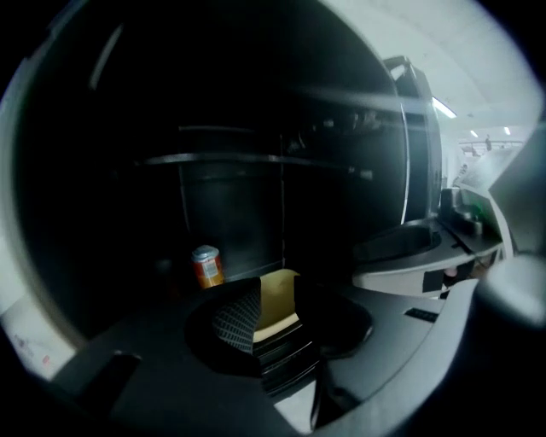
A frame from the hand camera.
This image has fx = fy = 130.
I need the actual distance from point (214, 262) to point (251, 233), not the on-screen one. Use m.
0.153 metres
I need the actual distance from point (212, 234) to point (203, 220), not the on-screen one. Use m.
0.044 metres
I need the actual distance from point (269, 268) to point (257, 244), not the on-screen one. Use m.
0.103 metres
For this image, determine the depth of point (234, 236). Use m.
0.363 metres
Can you tell how far point (214, 262) is from the camera? Use m.
0.254 metres
I'd like the distance from the camera to point (257, 244). Use m.
0.404 metres
